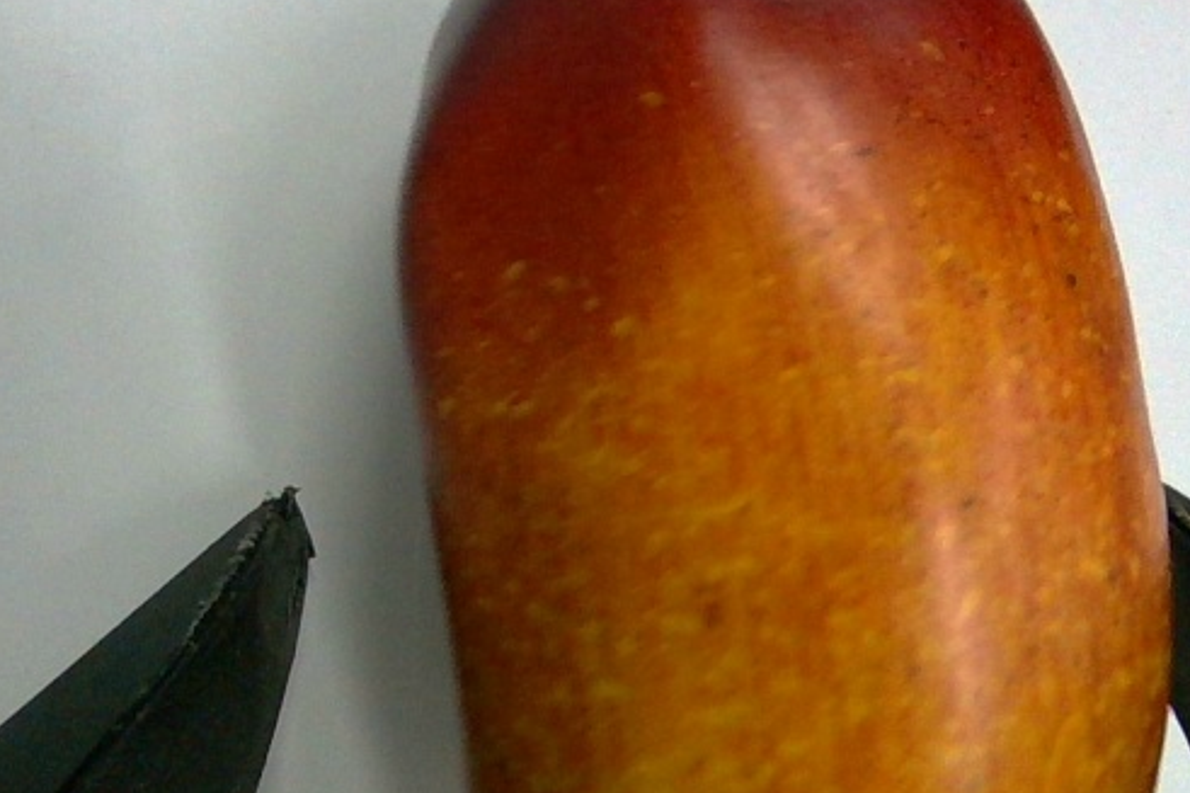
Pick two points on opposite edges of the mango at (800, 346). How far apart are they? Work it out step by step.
Physical span ≈ 5.3 cm
Opposite edges: (422, 396), (1124, 304)
Apparent span = √((1124 − 422)² + (396 − 304)²) = 708 px
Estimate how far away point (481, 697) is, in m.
0.070
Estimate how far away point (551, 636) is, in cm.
6.4
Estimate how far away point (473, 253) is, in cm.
7.1
